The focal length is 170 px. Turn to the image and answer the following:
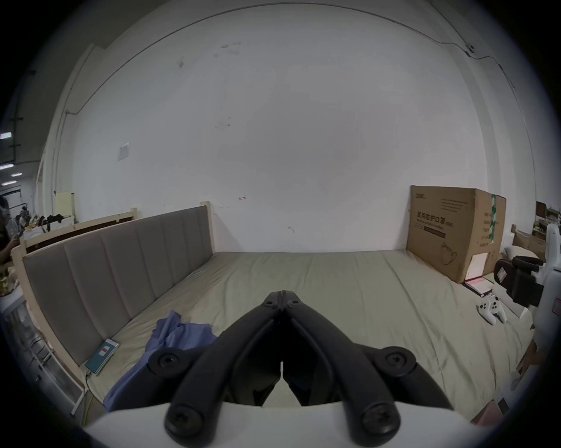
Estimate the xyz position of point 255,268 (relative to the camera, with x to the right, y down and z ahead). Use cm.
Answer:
(-14.0, 24.4, 90.3)

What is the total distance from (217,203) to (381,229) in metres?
1.20

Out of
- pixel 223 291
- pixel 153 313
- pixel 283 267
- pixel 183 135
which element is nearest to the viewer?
pixel 153 313

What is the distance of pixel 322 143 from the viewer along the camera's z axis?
98.9 centimetres

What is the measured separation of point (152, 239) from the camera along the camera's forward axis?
0.57 metres

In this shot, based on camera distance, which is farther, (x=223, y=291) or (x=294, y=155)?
(x=294, y=155)

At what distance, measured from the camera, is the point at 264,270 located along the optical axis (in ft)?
2.85

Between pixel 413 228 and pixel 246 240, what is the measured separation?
4.094ft

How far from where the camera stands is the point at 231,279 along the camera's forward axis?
0.77 m

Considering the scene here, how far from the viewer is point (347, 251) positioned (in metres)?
1.12

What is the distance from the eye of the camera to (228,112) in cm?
98.7

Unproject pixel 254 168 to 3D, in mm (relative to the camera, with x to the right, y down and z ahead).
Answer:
(-174, -379, 1059)

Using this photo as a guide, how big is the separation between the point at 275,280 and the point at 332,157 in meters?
0.83

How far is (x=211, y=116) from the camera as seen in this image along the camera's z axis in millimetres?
1000

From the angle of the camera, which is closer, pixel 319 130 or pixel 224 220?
pixel 319 130

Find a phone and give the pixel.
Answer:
(101,355)

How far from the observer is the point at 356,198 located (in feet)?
3.42

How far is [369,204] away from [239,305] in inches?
39.63
